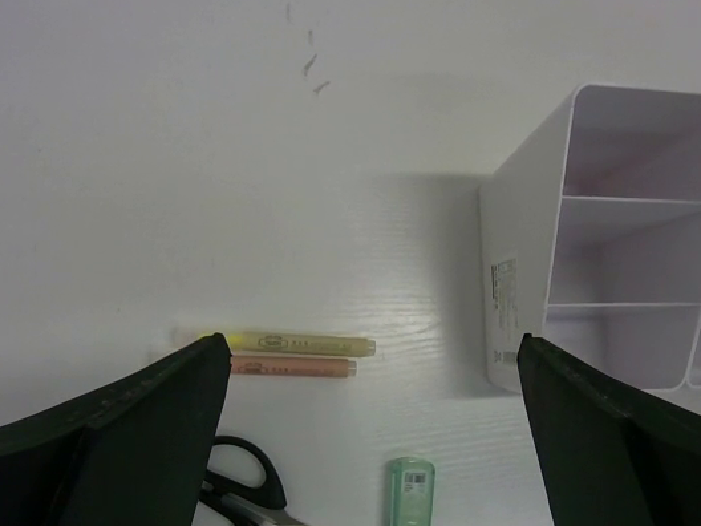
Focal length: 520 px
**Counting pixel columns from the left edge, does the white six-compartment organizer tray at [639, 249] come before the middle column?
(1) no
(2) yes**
(1)

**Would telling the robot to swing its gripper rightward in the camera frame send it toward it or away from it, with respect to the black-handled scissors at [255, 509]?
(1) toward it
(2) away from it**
(2)

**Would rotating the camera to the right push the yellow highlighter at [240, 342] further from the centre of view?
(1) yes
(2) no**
(1)

